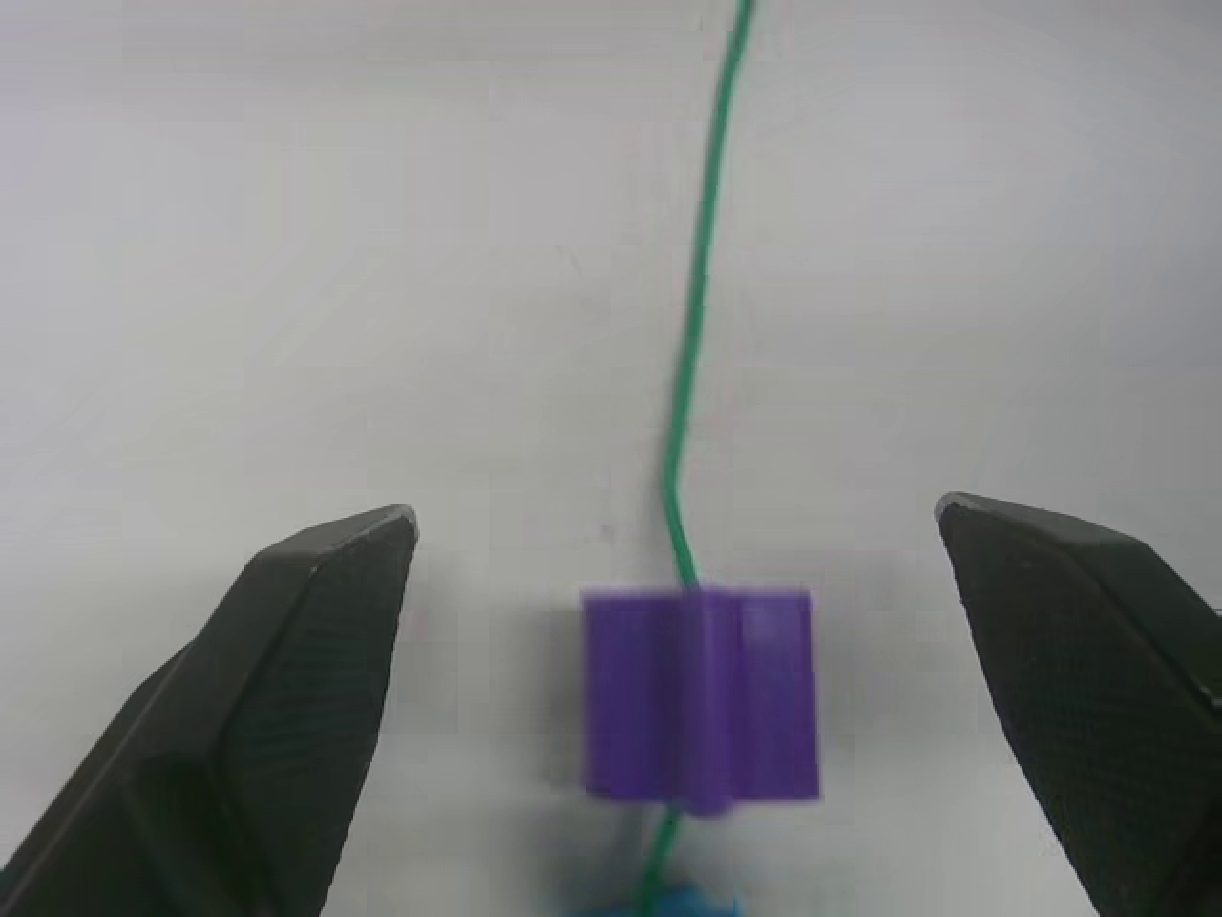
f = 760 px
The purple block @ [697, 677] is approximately 3 cm in width.
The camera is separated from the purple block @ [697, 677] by 9 cm.
